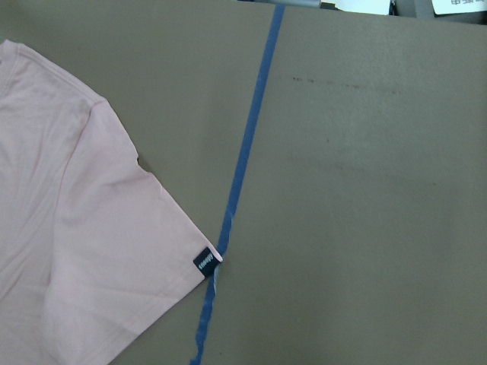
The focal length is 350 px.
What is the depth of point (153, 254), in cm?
33.8
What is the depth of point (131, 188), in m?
0.355
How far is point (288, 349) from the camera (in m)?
0.304
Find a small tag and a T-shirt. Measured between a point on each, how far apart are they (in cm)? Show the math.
Small tag: pixel (205, 261), depth ≈ 32.8 cm
T-shirt: pixel (100, 247), depth ≈ 34.8 cm
Gap across the image ≈ 10.6 cm
Depth gap = 34.8 - 32.8 = 2.0 cm
Distance = √(gap across the image² + depth gap²) = √(10.6² + 2.0²) = 10.8 cm
